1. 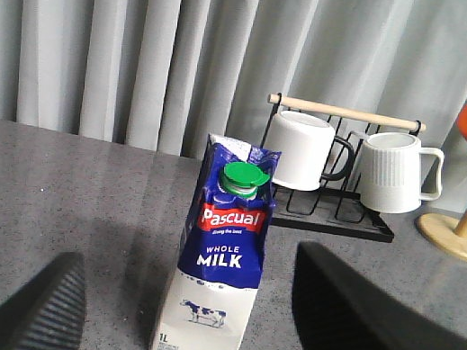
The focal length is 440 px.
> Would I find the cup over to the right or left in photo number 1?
Right.
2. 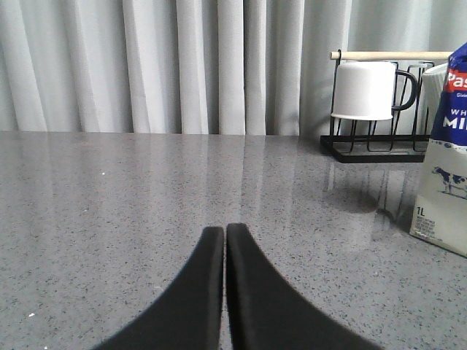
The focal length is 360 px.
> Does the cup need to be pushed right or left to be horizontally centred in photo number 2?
Left.
